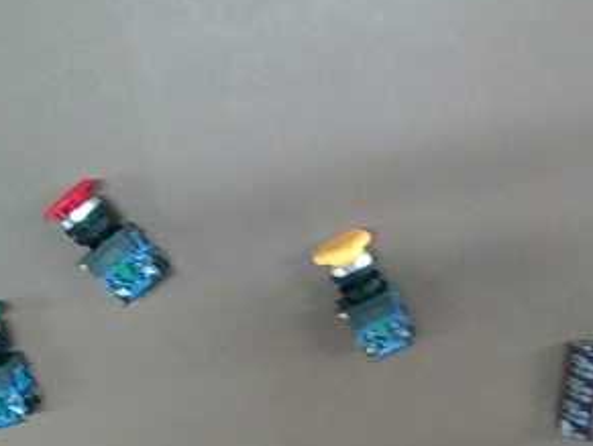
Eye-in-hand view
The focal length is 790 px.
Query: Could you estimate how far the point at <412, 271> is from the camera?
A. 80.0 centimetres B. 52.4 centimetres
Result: B.
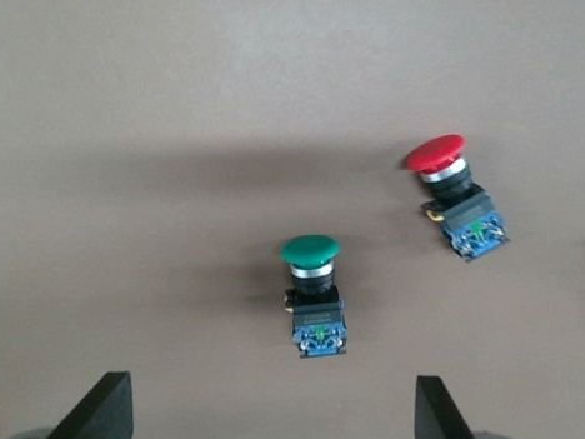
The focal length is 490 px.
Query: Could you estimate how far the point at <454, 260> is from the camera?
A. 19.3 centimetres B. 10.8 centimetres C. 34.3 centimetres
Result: C.
